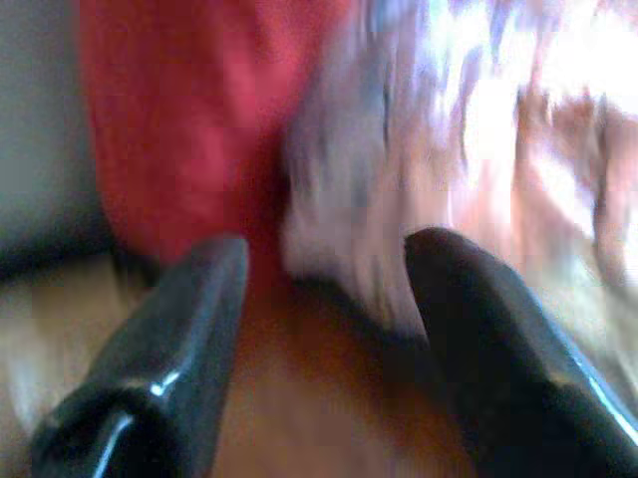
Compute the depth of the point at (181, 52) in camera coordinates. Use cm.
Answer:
The camera is 38.3 centimeters from the point at (181, 52).
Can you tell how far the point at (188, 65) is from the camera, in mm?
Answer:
I'd say 395 millimeters.
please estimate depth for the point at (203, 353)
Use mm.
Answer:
Roughly 61 millimeters from the viewpoint.
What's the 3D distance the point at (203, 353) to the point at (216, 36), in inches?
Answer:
~15.1 inches
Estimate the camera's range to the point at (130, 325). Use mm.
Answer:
62 millimeters from the camera.
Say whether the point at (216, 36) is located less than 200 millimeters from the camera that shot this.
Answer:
no
